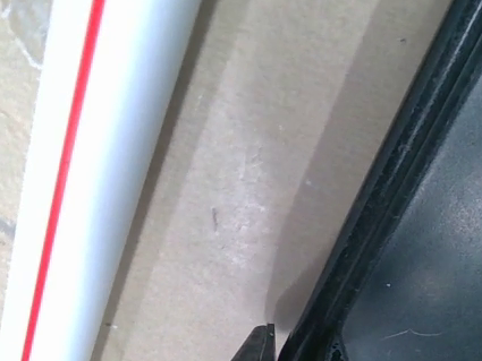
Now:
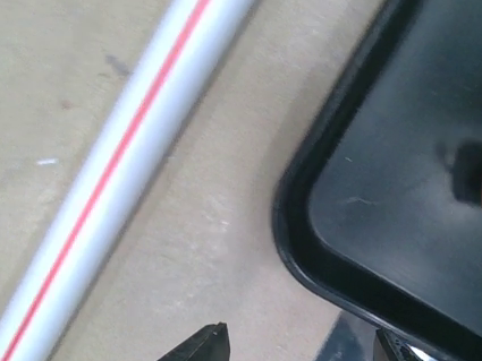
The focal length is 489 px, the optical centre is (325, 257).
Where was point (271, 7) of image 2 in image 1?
[194, 128]
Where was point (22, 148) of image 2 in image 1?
out of view
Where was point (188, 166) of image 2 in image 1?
[137, 334]
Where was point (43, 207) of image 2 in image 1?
out of view
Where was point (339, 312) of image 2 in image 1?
out of view
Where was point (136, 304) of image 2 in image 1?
out of view
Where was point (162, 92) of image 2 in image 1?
[47, 311]
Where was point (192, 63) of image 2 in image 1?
[75, 270]
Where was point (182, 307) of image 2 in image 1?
out of view
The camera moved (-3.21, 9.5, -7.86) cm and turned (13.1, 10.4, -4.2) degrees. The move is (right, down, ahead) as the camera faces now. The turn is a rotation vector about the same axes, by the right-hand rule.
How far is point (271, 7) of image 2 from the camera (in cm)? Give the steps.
Same point in image 1: (194, 128)
Lens distortion: small
With the camera's turn undone = (194, 128) rotated by (-13.1, -10.4, 4.2) degrees = (106, 226)
Parallax in y = 226 - 7 = 219 px
Pixels from centre = 226 - 257 = -31 px
Depth = (focal length * move down - pixels from centre * move ahead) / parallax = (489 * 9.5 - (-31) * (-7.86)) / 219 = (4645.5 - 243.66) / 219 = 4401.84 / 219 = 20.1 cm
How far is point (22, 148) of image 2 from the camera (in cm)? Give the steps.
Same point in image 1: out of view, so can't triangulate
Estimated depth ~ 21.0 cm
